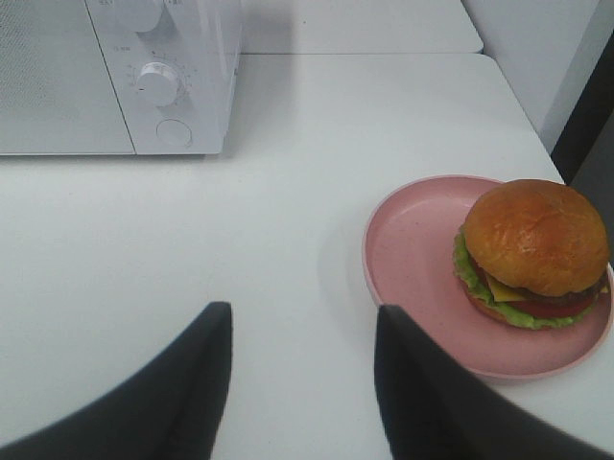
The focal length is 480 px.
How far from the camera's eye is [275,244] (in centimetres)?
45.6

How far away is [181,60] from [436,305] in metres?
0.312

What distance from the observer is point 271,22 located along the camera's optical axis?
0.754 m

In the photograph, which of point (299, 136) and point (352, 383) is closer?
point (352, 383)

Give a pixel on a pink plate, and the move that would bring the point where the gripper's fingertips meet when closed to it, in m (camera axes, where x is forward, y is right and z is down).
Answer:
[413,251], offset (0.311, 0.095, 0.005)

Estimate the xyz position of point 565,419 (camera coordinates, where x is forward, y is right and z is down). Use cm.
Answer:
(34.5, 18.4, 14.8)

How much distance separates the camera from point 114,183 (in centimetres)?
51.6

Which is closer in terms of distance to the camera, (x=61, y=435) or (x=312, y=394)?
(x=61, y=435)

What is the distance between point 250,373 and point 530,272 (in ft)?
0.715

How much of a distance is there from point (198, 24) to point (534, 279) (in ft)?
1.110

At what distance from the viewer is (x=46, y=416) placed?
1.153 feet

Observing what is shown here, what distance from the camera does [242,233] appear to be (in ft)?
1.531

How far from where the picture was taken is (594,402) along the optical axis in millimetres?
352

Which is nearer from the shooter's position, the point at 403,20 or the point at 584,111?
the point at 584,111

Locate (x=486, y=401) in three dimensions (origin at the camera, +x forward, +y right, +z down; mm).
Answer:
(77, 29, 30)

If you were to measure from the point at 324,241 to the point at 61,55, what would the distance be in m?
0.291

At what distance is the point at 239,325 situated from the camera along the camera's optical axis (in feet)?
1.310

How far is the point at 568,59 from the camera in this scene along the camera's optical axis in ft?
1.699
